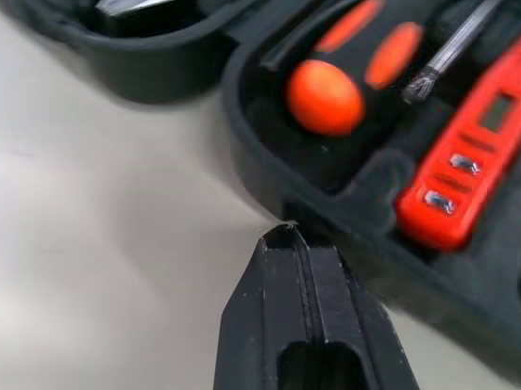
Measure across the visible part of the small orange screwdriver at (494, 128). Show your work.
Actual size ≈ 1.9 cm
Edge pixels: (461, 107), (519, 145)
Apparent size = sqrt((519 - 461)^2 + (145 - 107)^2) = 69 px
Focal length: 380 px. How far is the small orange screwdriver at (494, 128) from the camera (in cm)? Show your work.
Distance = focal length * actual size / apparent size = 380 * 1.9 / 69 = 10.5 cm
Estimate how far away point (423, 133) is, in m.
0.111
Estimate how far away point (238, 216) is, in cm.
11.0
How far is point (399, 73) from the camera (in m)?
0.114
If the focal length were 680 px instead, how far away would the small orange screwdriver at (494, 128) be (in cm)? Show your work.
Distance = focal length * actual size / apparent size = 680 * 1.9 / 69 = 18.7 cm
